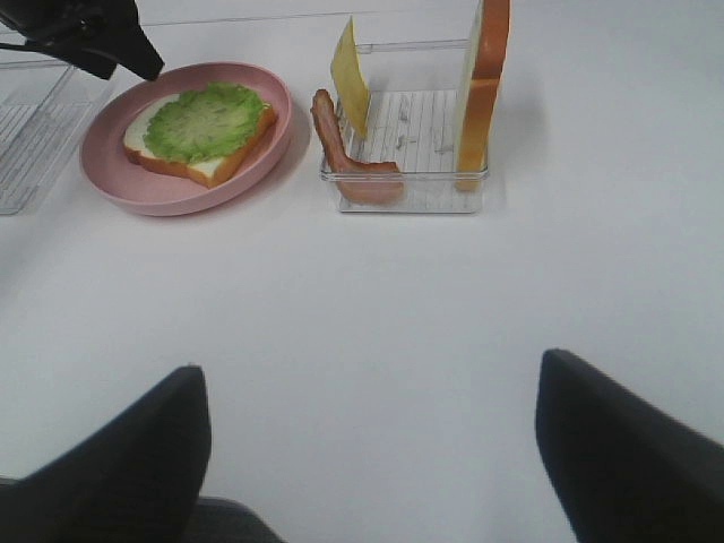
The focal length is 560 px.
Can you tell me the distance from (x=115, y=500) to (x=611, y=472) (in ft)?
0.243

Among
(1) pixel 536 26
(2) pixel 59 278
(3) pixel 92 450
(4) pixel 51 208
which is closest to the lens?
(3) pixel 92 450

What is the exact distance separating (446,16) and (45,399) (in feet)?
1.854

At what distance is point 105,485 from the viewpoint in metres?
0.077

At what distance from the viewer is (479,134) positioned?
1.335 ft

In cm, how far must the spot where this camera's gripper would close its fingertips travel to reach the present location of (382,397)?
26.1

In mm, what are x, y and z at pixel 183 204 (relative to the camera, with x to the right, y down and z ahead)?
(-151, -40, 482)

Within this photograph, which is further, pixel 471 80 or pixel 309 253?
pixel 309 253

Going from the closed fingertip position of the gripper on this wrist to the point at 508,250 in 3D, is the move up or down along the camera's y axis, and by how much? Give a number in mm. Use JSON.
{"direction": "up", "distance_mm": 39}

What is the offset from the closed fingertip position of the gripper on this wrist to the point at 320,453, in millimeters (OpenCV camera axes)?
(-30, 86, 236)

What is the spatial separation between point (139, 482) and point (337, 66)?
456 mm

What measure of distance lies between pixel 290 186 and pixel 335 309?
0.480 ft

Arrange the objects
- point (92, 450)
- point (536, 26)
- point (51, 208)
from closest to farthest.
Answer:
point (92, 450) < point (51, 208) < point (536, 26)

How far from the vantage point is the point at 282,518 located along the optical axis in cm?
33.1

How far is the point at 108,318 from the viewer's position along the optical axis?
44.2 cm

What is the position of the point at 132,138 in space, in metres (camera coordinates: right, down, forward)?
(-0.219, -0.108, 0.545)

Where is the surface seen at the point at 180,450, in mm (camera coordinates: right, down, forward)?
(-33, 36, 103)

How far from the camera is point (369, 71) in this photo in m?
0.581

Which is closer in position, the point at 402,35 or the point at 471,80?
the point at 471,80

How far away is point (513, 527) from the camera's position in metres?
0.311

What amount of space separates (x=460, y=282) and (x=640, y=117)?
9.72 inches

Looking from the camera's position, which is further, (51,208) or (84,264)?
(51,208)

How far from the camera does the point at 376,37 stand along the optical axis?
0.659m

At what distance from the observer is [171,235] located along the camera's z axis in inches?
19.37

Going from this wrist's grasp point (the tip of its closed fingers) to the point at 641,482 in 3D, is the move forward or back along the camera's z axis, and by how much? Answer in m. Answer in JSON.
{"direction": "back", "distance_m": 0.036}

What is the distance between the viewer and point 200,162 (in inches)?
20.04

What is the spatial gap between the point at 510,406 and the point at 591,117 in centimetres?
30.2
